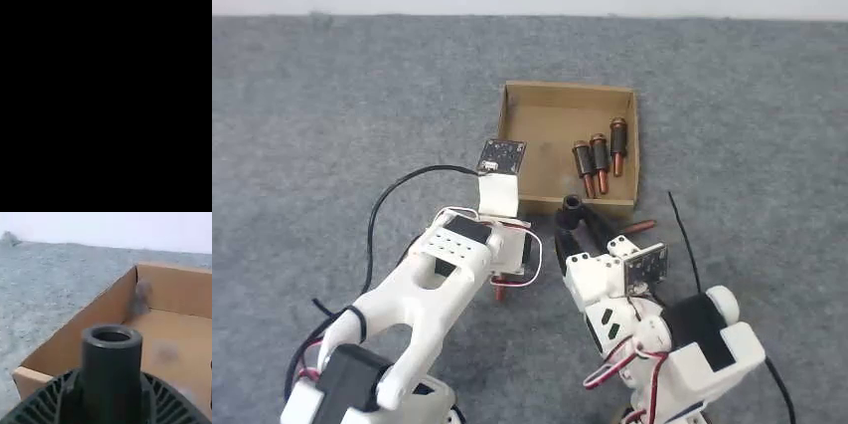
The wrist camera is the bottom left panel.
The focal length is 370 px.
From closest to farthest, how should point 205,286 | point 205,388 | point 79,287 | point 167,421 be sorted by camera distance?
point 167,421, point 205,388, point 205,286, point 79,287

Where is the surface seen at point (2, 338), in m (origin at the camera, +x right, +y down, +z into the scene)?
(-0.082, 0.016, 0.303)

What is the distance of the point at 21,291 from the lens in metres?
0.38

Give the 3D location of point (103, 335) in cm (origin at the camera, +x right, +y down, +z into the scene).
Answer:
(-0.1, 0.5, 11.5)

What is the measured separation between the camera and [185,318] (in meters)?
0.29

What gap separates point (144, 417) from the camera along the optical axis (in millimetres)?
117

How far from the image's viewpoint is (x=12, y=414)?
9.8cm

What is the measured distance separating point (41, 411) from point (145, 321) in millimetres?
201

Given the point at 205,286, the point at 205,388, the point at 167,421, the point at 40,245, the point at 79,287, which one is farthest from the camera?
the point at 40,245

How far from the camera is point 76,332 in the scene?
0.25 m

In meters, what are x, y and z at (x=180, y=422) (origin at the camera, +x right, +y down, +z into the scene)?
(0.019, 0.027, 0.094)

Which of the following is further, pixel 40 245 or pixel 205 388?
pixel 40 245

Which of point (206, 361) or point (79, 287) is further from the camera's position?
point (79, 287)

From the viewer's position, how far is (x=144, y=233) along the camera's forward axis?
43.1 centimetres

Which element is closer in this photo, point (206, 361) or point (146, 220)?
point (206, 361)

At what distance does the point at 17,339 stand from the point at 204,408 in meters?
0.16

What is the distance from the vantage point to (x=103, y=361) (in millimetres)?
107

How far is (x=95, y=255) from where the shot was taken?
44.0 cm

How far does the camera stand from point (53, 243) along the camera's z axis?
0.50m

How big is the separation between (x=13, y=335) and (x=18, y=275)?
126 mm

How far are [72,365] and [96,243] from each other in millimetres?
254

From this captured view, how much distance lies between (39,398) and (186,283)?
0.20m

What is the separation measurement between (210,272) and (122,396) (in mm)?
182
